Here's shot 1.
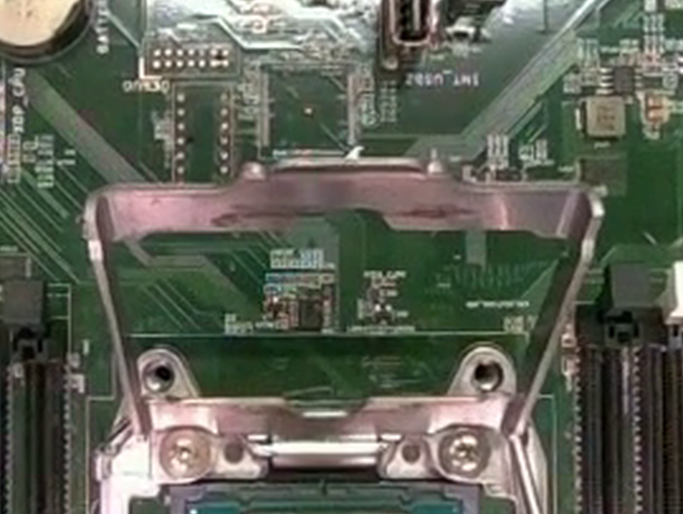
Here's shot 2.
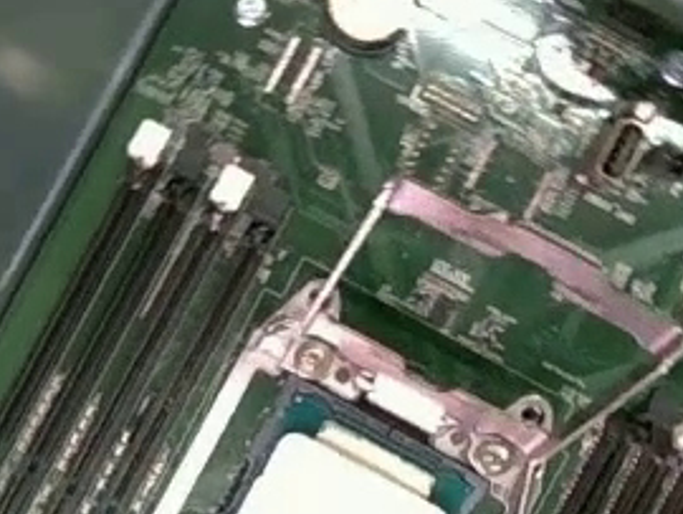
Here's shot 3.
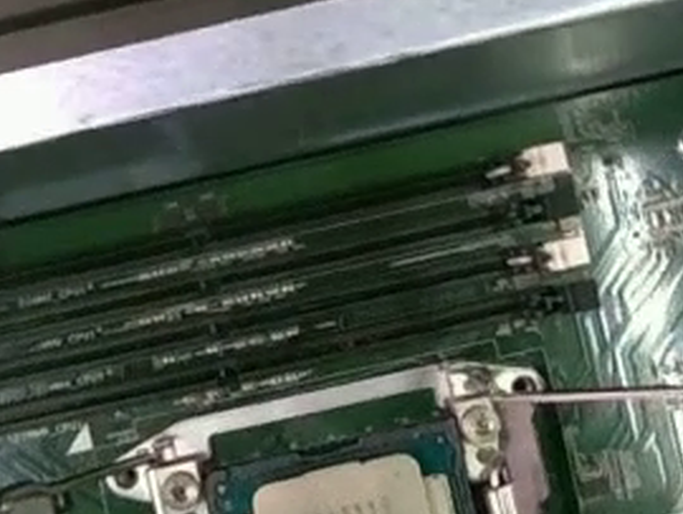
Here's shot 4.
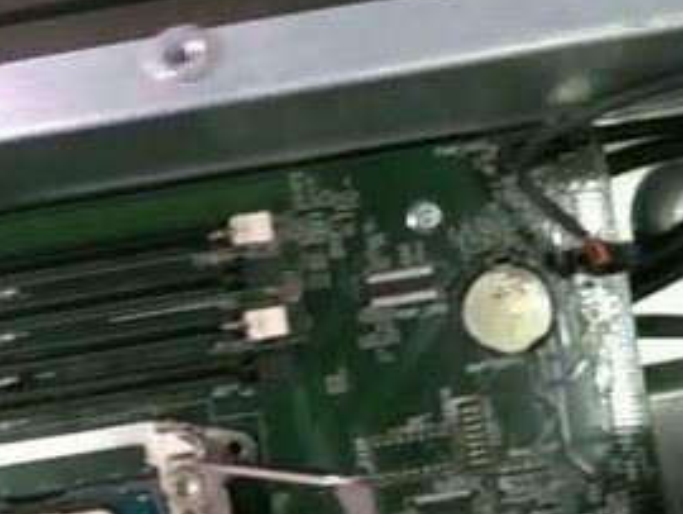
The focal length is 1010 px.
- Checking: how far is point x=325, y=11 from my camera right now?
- 86 millimeters
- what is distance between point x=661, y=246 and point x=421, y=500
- 86 millimeters
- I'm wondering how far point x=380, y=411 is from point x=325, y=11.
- 164 millimeters
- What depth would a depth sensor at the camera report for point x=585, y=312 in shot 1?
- 177 millimeters
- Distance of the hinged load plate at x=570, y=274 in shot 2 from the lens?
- 243 millimeters
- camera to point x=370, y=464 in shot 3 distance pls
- 230 millimeters
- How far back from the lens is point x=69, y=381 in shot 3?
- 234 millimeters
